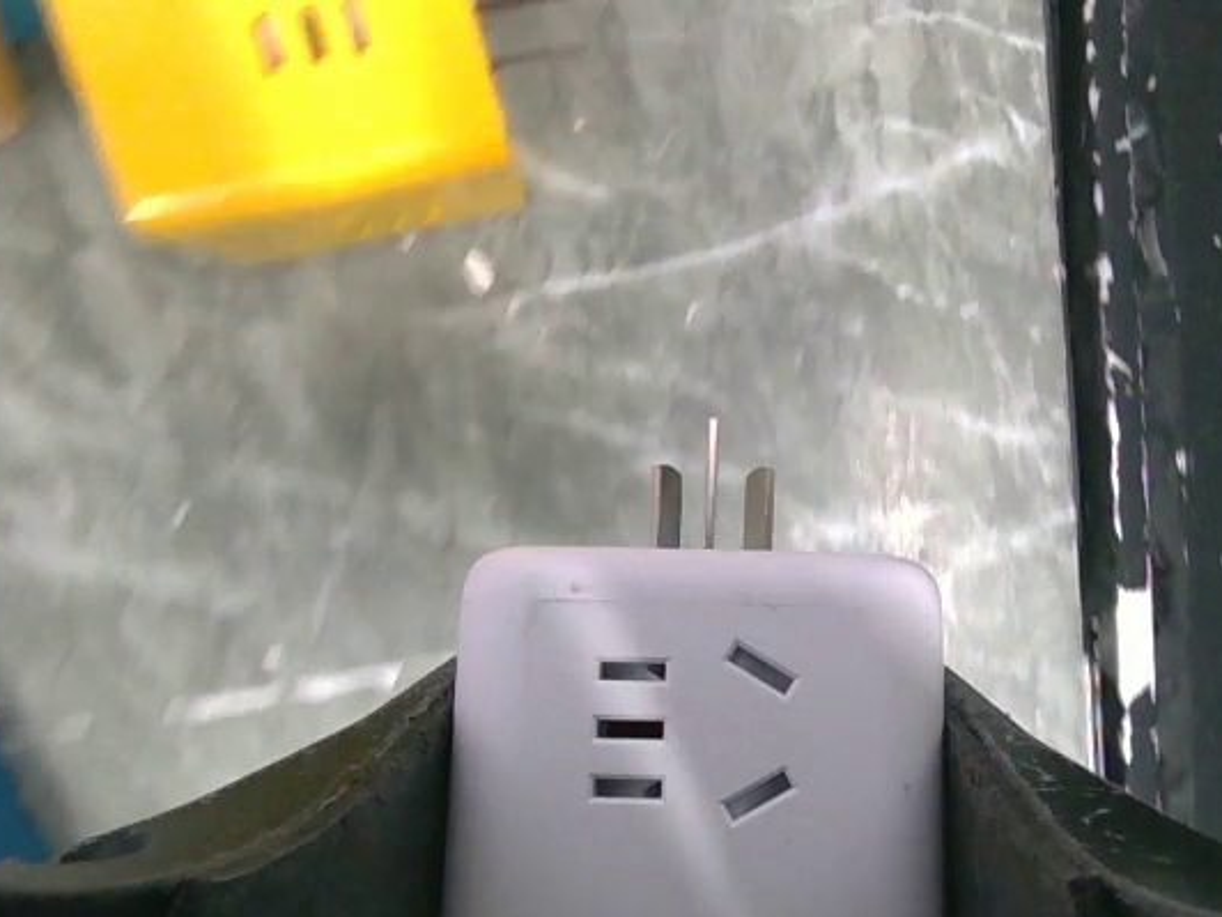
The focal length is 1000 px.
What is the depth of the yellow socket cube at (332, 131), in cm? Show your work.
Actual size: about 5.9 cm
Edges: (93, 131), (504, 131)
Apparent size = 504 - 93 = 411 px
Depth = focal length * actual size / apparent size = 1000 * 5.9 / 411 = 14.4 cm
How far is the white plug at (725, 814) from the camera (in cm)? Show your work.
Actual size: about 5.4 cm
Edges: (449, 814), (940, 814)
Apparent size = 940 - 449 = 491 px
Depth = focal length * actual size / apparent size = 1000 * 5.4 / 491 = 11.0 cm
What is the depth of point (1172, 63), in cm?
23.0
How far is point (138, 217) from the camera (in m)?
0.148
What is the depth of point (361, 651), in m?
0.224
